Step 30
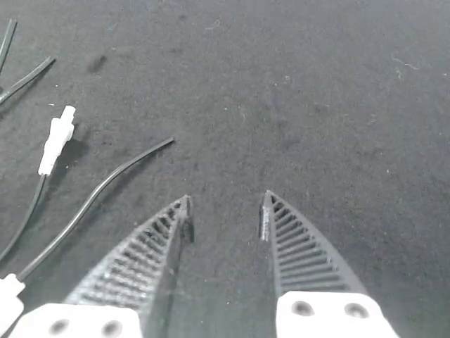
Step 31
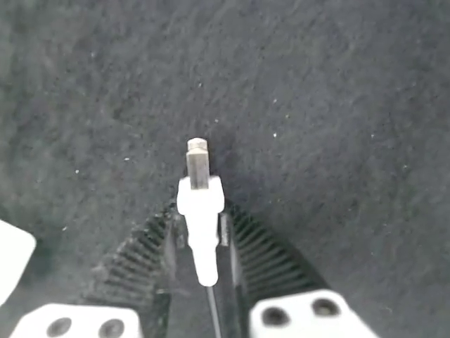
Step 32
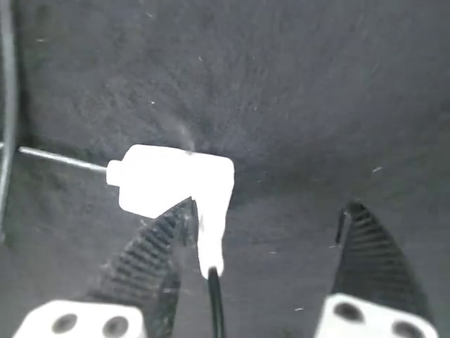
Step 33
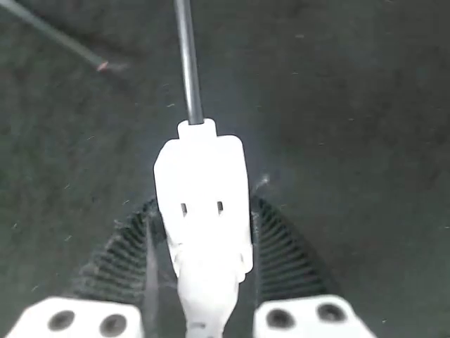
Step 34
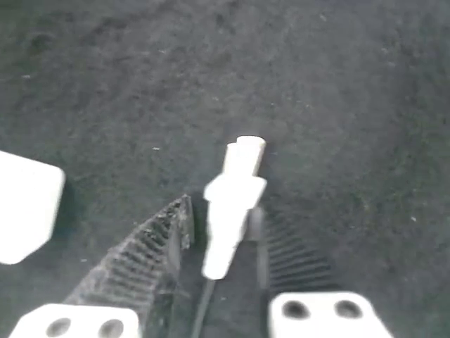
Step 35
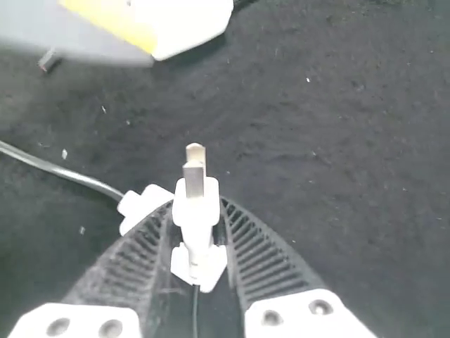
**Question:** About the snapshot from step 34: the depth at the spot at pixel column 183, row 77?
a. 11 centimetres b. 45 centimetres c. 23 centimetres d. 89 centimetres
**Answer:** a.

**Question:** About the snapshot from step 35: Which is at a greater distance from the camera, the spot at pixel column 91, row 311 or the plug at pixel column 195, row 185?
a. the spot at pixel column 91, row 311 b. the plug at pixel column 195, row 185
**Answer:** b.

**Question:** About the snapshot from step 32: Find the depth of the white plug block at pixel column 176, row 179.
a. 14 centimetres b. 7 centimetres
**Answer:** a.

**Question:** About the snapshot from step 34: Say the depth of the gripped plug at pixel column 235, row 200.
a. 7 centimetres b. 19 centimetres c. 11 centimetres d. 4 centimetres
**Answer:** c.

